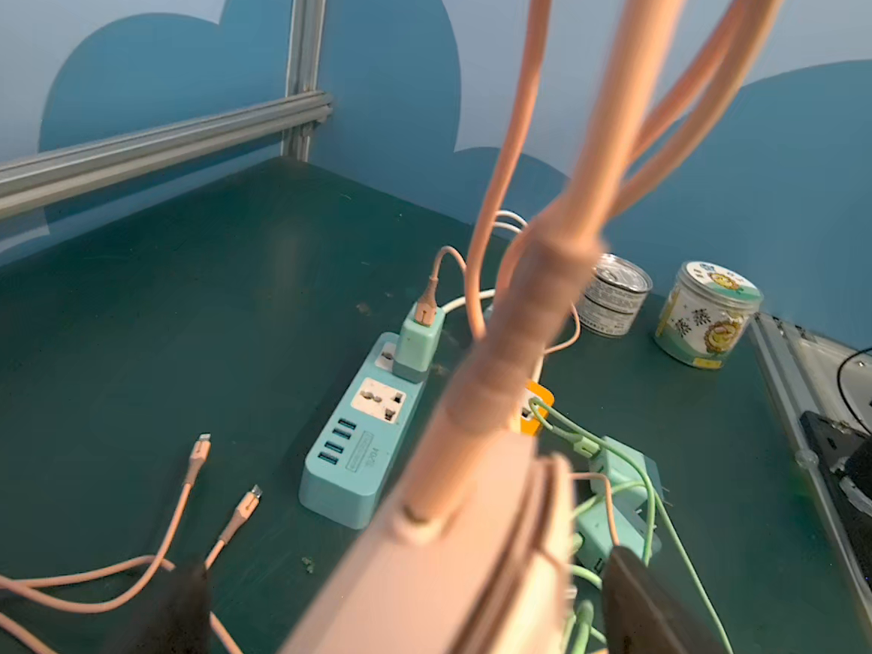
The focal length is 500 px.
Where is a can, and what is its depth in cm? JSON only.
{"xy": [714, 300], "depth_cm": 51.7}
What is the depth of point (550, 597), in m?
0.093
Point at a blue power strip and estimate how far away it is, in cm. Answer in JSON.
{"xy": [349, 456], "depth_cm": 31.6}
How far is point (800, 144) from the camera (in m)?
0.611
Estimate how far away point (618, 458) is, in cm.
37.1
